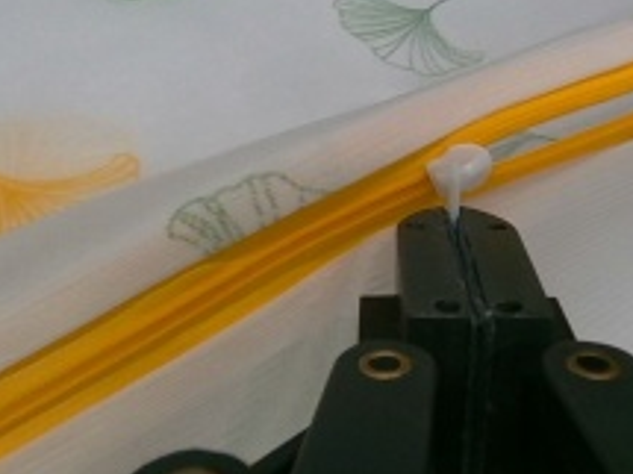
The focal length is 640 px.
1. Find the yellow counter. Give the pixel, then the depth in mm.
Not visible.
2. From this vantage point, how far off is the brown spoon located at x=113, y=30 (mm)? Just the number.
Brown spoon not found.
